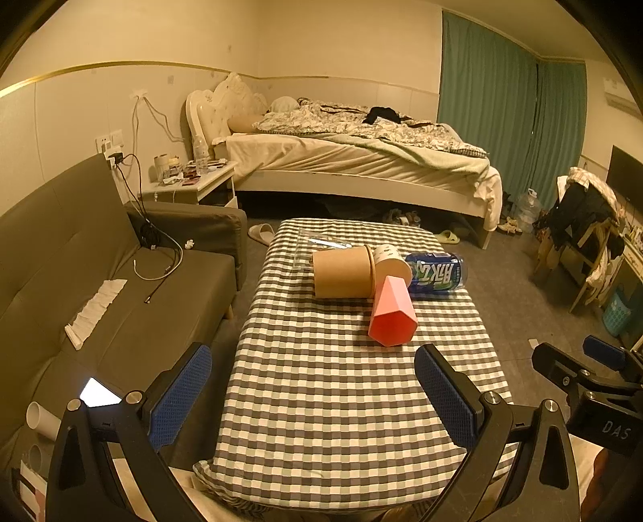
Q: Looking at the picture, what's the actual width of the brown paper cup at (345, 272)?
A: 8.6 cm
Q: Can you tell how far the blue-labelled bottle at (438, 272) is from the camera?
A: 38.0 cm
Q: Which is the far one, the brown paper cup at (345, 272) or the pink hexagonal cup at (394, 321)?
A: the brown paper cup
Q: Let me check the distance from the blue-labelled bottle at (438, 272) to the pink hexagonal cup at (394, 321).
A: 14.7 cm
